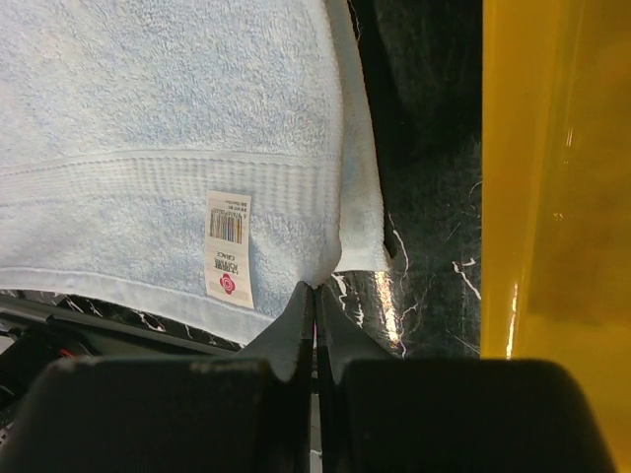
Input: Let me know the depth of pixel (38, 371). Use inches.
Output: Maybe 19.4 in.
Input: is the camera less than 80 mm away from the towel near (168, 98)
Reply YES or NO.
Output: NO
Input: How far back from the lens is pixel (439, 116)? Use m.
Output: Roughly 0.142 m from the viewpoint.
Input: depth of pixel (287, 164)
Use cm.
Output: It's roughly 15.9 cm from the lens.
